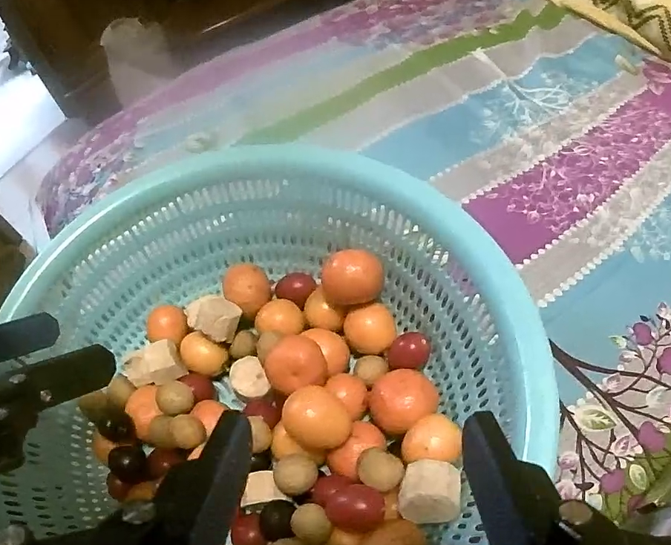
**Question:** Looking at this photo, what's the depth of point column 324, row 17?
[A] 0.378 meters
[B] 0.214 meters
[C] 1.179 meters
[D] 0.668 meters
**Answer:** D

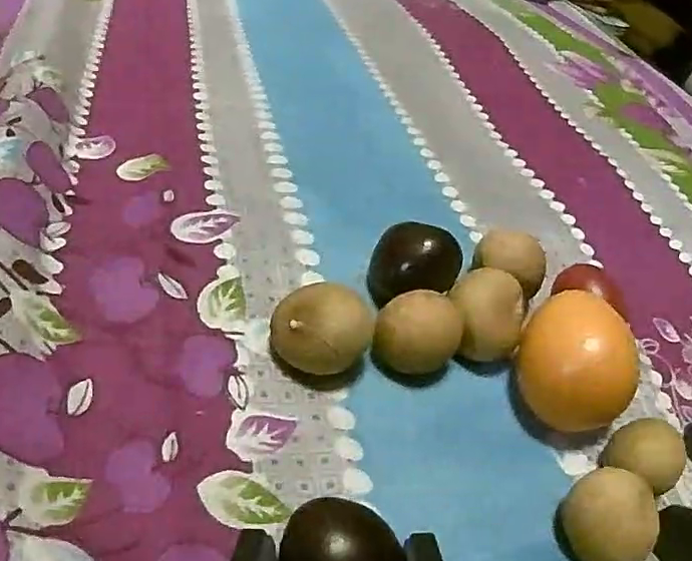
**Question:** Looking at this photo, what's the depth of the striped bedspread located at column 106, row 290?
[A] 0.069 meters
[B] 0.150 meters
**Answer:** B

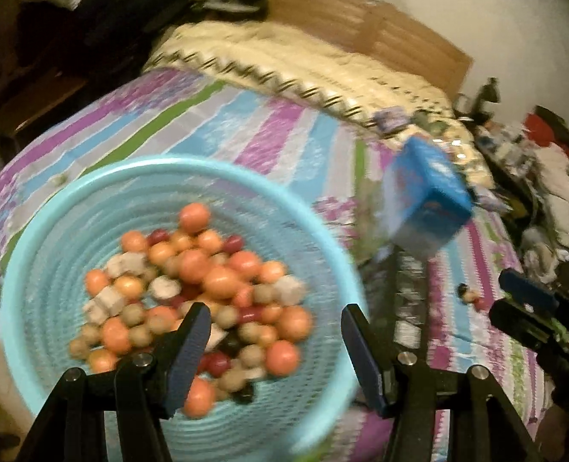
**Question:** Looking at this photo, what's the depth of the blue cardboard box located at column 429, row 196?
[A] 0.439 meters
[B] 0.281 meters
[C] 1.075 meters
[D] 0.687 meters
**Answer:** B

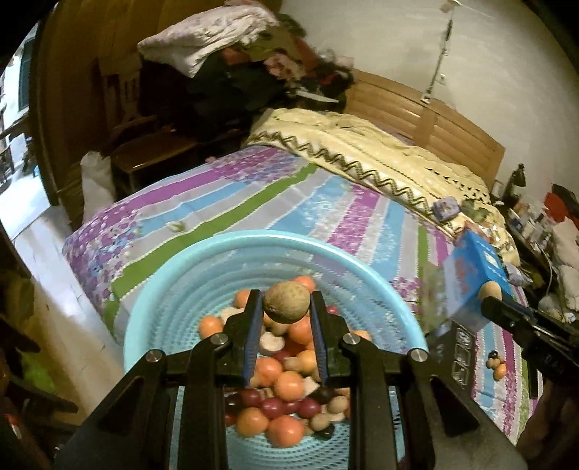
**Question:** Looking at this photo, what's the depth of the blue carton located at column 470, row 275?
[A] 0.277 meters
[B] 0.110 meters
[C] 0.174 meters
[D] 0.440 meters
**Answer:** A

